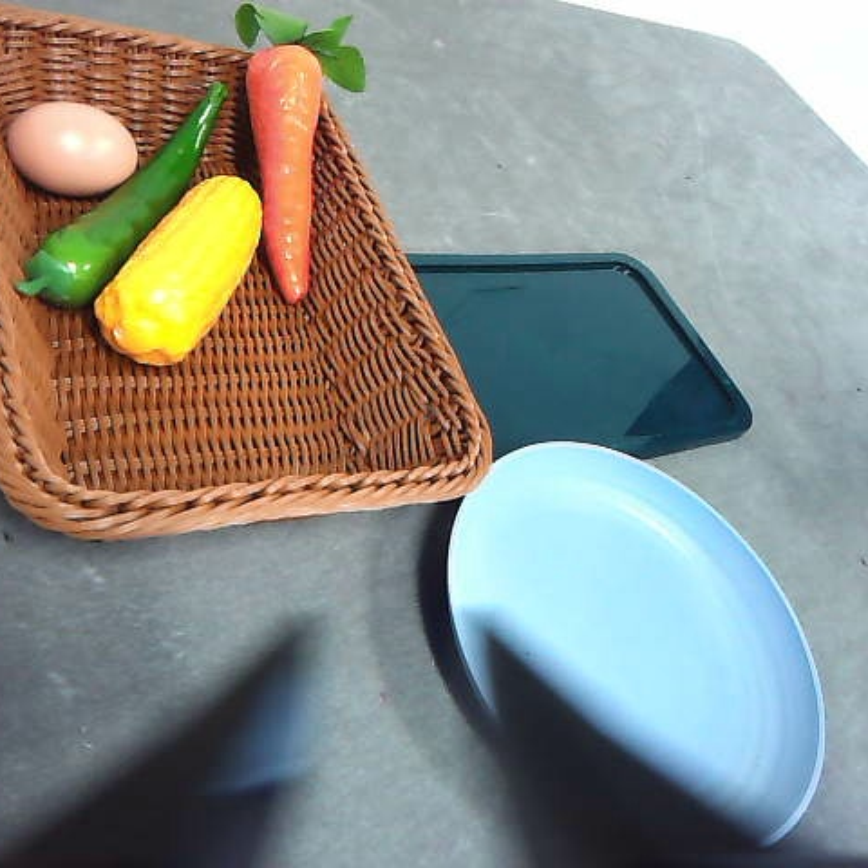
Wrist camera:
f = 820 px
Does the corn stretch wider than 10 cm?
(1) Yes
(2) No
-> (2)
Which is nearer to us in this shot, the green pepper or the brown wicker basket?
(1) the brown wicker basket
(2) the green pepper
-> (2)
